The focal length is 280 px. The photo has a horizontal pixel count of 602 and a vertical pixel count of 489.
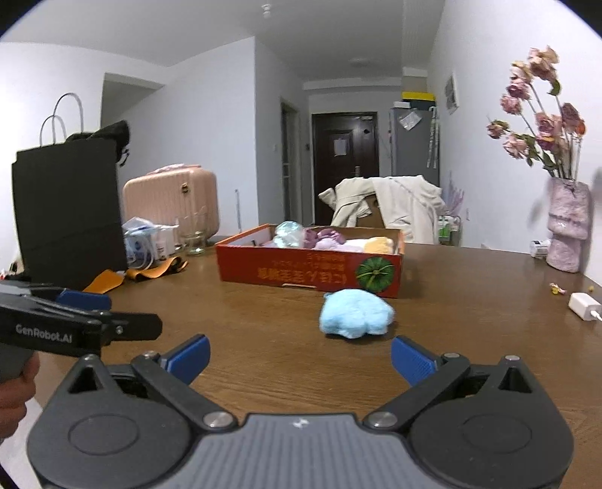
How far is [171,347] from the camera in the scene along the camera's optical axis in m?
0.30

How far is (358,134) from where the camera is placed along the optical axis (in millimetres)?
4389

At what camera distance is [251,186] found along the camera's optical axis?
2933 millimetres

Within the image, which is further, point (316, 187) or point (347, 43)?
point (316, 187)

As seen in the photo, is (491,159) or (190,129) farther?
(190,129)

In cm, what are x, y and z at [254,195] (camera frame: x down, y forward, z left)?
(-83.3, 295.5, 52.3)

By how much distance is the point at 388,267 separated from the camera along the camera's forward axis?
40.1cm

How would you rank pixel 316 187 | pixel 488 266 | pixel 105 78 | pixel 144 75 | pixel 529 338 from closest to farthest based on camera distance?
1. pixel 529 338
2. pixel 488 266
3. pixel 105 78
4. pixel 144 75
5. pixel 316 187

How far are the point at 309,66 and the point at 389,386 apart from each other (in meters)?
4.44

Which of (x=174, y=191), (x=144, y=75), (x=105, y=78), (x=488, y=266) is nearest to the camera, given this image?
(x=488, y=266)

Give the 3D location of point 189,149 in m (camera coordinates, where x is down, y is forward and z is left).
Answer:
(-1.483, 2.962, 1.371)

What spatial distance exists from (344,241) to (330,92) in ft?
15.80

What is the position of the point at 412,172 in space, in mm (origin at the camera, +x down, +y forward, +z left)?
(-1106, 2828, -1231)

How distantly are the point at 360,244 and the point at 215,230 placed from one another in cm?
50.8

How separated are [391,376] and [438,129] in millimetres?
3165

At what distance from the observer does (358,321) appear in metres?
0.30

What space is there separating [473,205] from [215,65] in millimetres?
3112

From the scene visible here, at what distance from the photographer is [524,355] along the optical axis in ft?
0.79

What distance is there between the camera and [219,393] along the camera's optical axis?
23.2 cm

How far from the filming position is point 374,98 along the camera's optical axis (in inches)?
160.06

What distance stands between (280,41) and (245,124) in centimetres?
122.9

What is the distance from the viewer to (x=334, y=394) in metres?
0.23
